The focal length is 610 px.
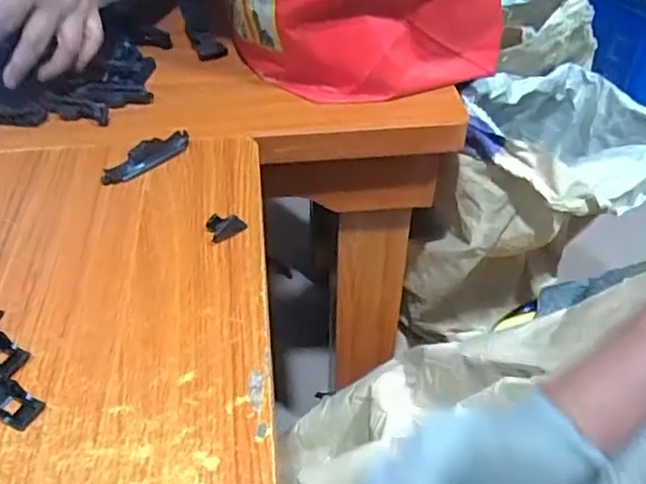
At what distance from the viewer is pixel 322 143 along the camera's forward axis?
1.819ft

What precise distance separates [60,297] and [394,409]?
379 millimetres

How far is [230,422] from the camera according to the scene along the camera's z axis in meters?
0.341

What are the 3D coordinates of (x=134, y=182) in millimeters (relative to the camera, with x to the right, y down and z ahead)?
(-151, -48, 491)

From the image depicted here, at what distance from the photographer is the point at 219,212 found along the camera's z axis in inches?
18.22

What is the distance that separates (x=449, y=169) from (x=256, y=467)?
0.450 metres

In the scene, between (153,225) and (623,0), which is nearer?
(153,225)

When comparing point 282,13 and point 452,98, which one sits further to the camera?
point 452,98

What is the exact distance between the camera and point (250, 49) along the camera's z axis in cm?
61.2

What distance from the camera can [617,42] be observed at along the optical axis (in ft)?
5.324

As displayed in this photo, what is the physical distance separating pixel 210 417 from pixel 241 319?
70mm

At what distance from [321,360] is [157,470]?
769 mm

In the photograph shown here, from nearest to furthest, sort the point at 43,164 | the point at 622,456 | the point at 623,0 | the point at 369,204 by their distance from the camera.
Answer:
1. the point at 622,456
2. the point at 43,164
3. the point at 369,204
4. the point at 623,0

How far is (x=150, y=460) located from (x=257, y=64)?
42.1 cm

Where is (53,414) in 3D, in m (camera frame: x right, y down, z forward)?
(-0.151, 0.096, 0.343)

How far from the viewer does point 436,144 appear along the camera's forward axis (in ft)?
1.875

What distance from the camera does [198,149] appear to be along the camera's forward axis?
1.715ft

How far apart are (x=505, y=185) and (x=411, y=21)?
0.199m

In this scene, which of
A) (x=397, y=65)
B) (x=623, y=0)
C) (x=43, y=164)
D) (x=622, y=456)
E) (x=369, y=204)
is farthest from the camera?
(x=623, y=0)

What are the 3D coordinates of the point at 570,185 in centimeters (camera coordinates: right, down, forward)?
(23.5, -5.3, 58.2)

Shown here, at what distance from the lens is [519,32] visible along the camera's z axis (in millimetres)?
825

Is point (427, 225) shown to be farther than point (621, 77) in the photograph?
No

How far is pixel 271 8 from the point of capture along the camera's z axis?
1.793ft
